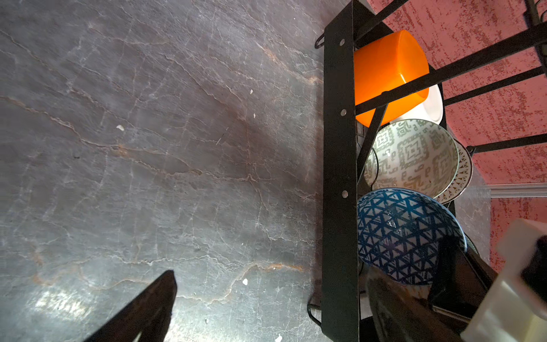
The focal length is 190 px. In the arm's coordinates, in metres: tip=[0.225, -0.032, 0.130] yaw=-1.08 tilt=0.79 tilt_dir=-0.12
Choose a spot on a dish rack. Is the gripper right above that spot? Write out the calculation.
Dish rack: at (340, 165)
Going straight down, the gripper lands at: (209, 240)
Offset right in the image ≈ 0.140 m
Offset up in the image ≈ 0.076 m
Image right, in the arm's axes = (cos(yaw), sin(yaw)) = (cos(-1.08), sin(-1.08)) = (0.471, -0.882)
Image up, in the arm's axes = (-sin(yaw), cos(yaw)) = (0.882, 0.471)
Move = offset right × image right + offset up × image up = 0.140 × (0.471, -0.882) + 0.076 × (0.882, 0.471) = (0.133, -0.088) m
New position = tip + move = (0.225, -0.032) + (0.133, -0.088) = (0.358, -0.120) m
Length of the move = √(0.133² + (-0.088)²) = 0.159 m
Lined up (within 0.02 m)? 0.159 ≥ 0.02, so no
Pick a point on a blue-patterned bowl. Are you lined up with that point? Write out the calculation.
Blue-patterned bowl: at (403, 221)
Going straight down, the gripper lands at: (209, 240)
Offset right in the image ≈ 0.207 m
Offset up in the image ≈ 0.013 m
Image right, in the arm's axes = (cos(yaw), sin(yaw)) = (cos(-1.08), sin(-1.08)) = (0.471, -0.882)
Image up, in the arm's axes = (-sin(yaw), cos(yaw)) = (0.882, 0.471)
Move = offset right × image right + offset up × image up = 0.207 × (0.471, -0.882) + 0.013 × (0.882, 0.471) = (0.109, -0.176) m
New position = tip + move = (0.225, -0.032) + (0.109, -0.176) = (0.334, -0.208) m
Length of the move = √(0.109² + (-0.176)²) = 0.207 m
Lined up (within 0.02 m)? 0.207 ≥ 0.02, so no
